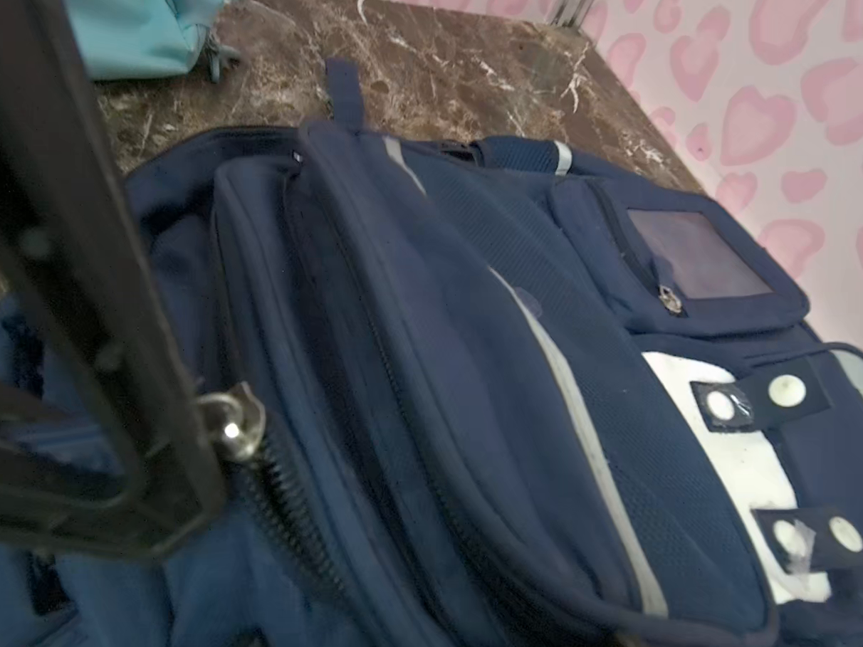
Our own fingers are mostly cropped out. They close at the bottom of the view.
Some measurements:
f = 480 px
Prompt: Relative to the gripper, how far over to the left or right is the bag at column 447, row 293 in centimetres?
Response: Best guess: 0.7 cm right.

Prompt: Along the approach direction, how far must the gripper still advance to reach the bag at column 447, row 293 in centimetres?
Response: 7.2 cm along the approach axis.

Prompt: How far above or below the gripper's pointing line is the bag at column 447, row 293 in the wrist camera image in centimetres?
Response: 3.9 cm up.

